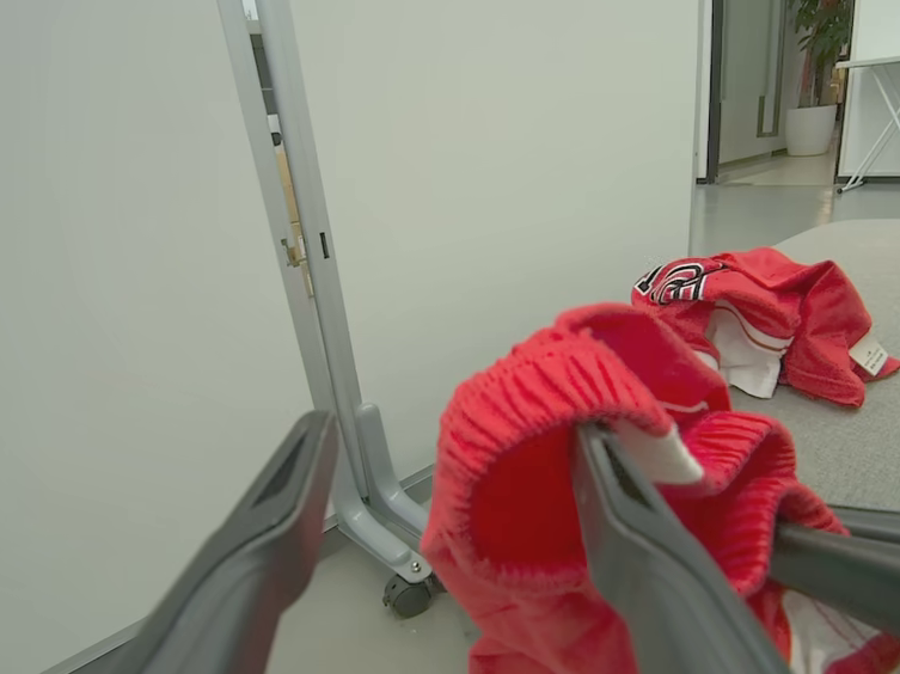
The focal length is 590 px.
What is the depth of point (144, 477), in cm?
70.6
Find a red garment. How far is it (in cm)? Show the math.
Location: (760, 308)
Edge pixels: (703, 258), (863, 390)
Span in pixels = sqrt((863 - 703)**2 + (390 - 258)**2) = 207 px
Real span ~ 15.9 cm
Distance = focal length * real span / span in pixels = 590 * 15.9 / 207 = 45.3 cm
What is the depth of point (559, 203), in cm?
104.9
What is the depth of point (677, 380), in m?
0.146
